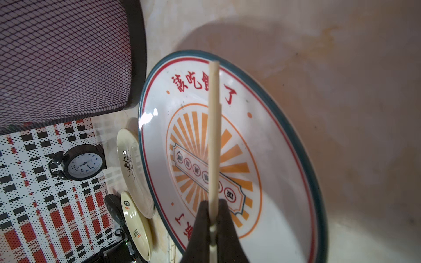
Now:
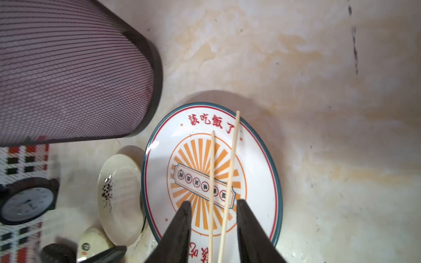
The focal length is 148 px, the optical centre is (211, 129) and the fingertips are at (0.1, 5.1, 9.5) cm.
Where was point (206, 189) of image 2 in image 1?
[207, 181]
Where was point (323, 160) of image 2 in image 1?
out of view
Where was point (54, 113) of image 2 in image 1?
out of view
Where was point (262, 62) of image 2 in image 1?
out of view
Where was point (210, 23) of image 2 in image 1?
out of view
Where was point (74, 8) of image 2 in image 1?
out of view
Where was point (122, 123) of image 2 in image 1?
[107, 96]
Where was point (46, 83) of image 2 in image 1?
out of view
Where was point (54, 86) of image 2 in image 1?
out of view
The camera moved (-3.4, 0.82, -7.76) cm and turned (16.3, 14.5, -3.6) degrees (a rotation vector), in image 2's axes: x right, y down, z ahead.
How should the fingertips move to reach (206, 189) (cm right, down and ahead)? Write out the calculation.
Same point in image 1: (207, 181)
Lens distortion: small
Without the rotation = (207, 181) rotated by (-16.3, -14.5, 3.6) degrees = (159, 238)
Shift in y = 238 − 189 = 49 px
Pixels from centre = 238 − 129 = 109 px
Depth = (focal length × move down − pixels from centre × move ahead) / shift = (148 × 0.82 − 109 × (-7.76)) / 49 = (121.36 − (-845.84)) / 49 = 967.2 / 49 = 19.7 cm
Right of the camera ≈ -0.7 cm
Down from the camera ≈ 7.5 cm
From the fingertips = (right, down, depth) − fingertips = (-0.7, 7.5, 19.7) − (0.1, 5.1, 9.5) = (-0.8, 2.4, 10.2) cm
Between the fingers? no
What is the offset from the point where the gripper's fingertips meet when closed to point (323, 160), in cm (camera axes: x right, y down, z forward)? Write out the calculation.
Same point in image 1: out of view, so can't triangulate
Depth ≈ 14.2 cm
Right of the camera ≈ 10.7 cm
Down from the camera ≈ 2.8 cm
From the fingertips = (right, down, depth) − fingertips = (10.7, 2.8, 14.2) − (0.1, 5.1, 9.5) = (10.6, -2.3, 4.7) cm
Between the fingers? no
